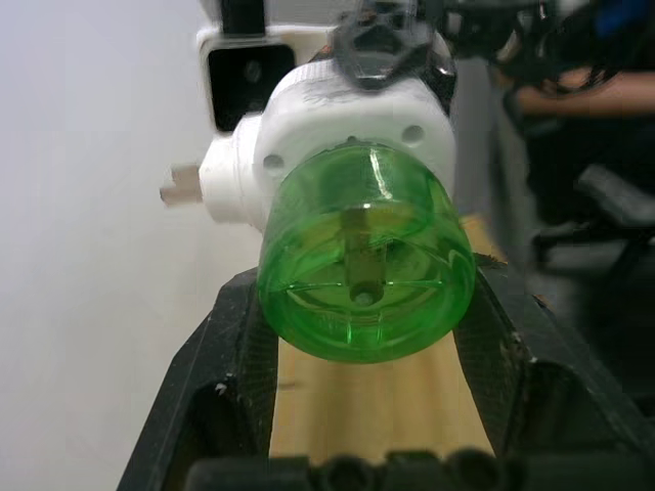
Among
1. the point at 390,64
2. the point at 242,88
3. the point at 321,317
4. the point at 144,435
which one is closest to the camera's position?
the point at 144,435

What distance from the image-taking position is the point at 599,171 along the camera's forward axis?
34.62 inches

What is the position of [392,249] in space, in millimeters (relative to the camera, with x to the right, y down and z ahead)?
(12, 1, 73)

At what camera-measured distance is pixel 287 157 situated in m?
0.099

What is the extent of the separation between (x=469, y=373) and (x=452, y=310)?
1.7 centimetres

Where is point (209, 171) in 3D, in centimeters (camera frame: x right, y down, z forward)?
(-3.9, -2.4, 13.5)

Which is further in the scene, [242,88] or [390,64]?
[242,88]

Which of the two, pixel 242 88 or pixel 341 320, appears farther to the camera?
pixel 242 88

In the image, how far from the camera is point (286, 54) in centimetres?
18.3

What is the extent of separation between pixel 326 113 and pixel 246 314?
50 mm

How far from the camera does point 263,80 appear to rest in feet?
0.593

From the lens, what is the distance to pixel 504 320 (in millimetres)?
67

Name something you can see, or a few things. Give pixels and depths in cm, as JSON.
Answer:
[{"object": "heater", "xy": [338, 122], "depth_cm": 9.5}]

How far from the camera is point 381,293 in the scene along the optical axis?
0.255ft

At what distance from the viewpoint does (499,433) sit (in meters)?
0.069

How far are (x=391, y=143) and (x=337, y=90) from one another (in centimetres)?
1.8

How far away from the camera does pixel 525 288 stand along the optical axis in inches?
2.87
